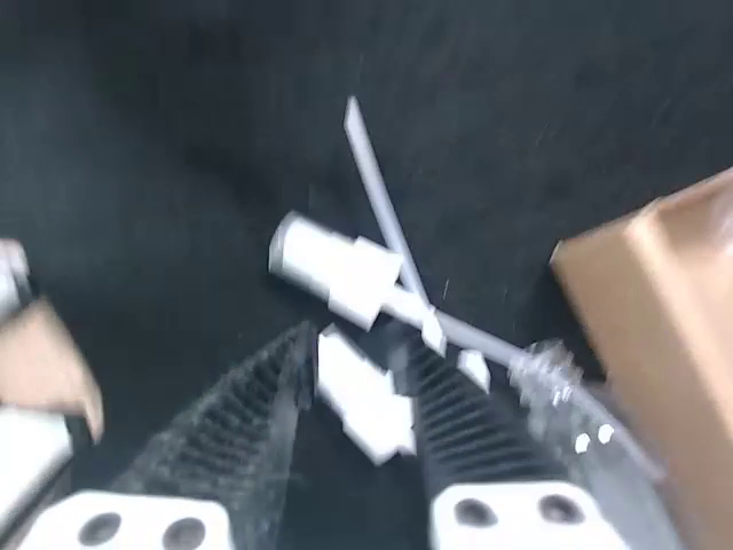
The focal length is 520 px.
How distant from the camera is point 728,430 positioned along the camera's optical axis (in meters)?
0.13

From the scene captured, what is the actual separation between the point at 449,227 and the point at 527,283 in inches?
1.36

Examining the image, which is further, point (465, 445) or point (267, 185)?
point (267, 185)

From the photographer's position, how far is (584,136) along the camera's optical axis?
198 mm

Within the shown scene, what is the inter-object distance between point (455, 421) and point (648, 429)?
108mm

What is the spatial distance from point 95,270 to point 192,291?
3.3cm

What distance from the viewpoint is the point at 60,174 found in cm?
18.0

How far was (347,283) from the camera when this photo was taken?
0.17 m

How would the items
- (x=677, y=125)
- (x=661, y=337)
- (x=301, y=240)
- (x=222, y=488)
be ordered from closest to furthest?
(x=222, y=488), (x=661, y=337), (x=301, y=240), (x=677, y=125)

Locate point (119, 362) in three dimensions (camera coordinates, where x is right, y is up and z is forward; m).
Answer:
(-0.080, -0.031, 0.174)

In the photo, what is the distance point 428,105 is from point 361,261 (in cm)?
6.9

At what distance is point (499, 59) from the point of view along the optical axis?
19.9 cm

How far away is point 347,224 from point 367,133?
3.5 centimetres

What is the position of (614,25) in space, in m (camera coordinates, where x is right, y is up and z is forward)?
(0.101, 0.096, 0.206)

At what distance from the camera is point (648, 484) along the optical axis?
0.562ft

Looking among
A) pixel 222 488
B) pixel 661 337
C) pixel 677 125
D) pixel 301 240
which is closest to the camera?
pixel 222 488

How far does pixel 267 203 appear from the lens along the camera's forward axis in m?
0.18

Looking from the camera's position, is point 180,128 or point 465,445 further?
point 180,128

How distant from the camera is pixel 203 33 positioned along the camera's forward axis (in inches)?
7.53

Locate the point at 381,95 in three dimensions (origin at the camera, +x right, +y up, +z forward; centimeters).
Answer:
(0.8, 6.4, 19.4)

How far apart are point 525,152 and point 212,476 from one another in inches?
6.30

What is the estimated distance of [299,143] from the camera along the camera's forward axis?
189 millimetres

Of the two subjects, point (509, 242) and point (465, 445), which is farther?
point (509, 242)
